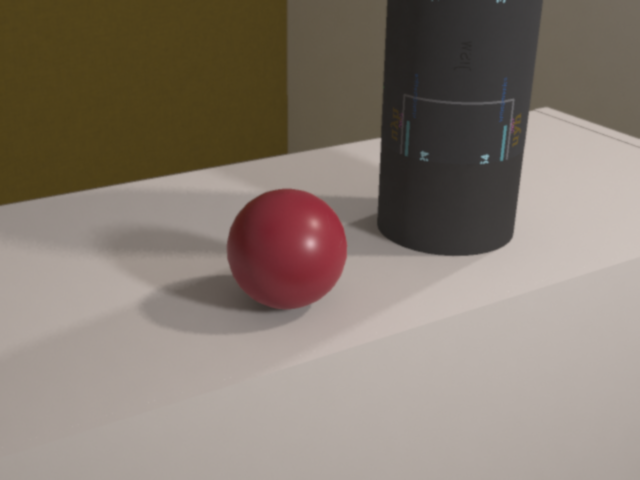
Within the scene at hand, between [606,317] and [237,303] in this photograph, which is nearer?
[237,303]

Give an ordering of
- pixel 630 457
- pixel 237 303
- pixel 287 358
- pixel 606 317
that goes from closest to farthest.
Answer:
1. pixel 287 358
2. pixel 237 303
3. pixel 606 317
4. pixel 630 457

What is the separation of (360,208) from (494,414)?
11.2cm

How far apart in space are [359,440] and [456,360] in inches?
1.83

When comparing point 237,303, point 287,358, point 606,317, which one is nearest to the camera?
point 287,358

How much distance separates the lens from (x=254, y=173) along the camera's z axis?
1.378ft

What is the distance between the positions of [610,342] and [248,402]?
173 millimetres

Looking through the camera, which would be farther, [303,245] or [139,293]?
[139,293]

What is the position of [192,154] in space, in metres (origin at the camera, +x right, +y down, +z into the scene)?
(-0.555, -0.372, 3.568)

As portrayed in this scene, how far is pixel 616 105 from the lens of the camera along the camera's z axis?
3108mm

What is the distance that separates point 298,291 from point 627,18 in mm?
3039

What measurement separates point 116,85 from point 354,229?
9.607ft

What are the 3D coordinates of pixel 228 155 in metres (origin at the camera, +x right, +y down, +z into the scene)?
(-0.421, -0.388, 3.769)

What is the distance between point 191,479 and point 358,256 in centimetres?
11.7

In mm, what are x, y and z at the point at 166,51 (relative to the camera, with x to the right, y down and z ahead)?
(-615, -755, 3284)

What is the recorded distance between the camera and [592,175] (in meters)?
0.42

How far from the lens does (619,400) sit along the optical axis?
1.222 ft

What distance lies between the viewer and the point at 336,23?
12.184 ft

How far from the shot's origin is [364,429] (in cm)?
29.2

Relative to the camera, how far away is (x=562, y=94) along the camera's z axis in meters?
3.22

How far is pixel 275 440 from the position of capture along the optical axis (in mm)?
272

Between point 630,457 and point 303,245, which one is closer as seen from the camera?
point 303,245

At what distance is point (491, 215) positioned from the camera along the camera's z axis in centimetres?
33.2
